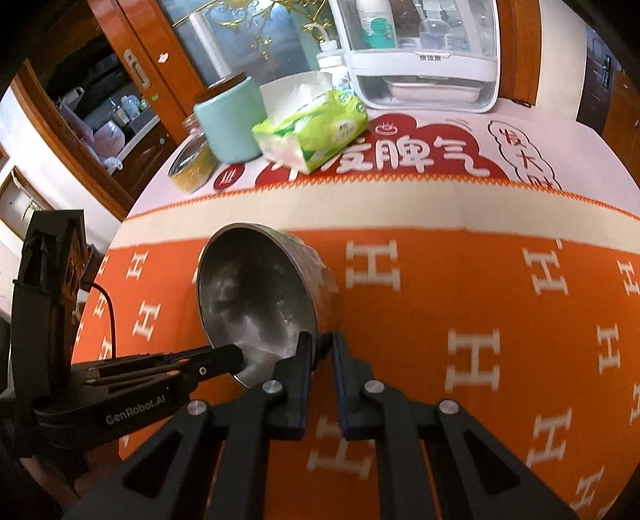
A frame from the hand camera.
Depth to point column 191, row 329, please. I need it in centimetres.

~22.1 centimetres

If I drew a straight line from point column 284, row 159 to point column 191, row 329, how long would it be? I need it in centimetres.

~23.4 centimetres

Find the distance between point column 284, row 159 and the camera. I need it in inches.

~11.5 inches

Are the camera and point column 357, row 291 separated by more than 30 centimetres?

no

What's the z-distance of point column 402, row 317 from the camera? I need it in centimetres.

~17.8 centimetres

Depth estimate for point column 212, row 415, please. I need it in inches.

~2.6 inches

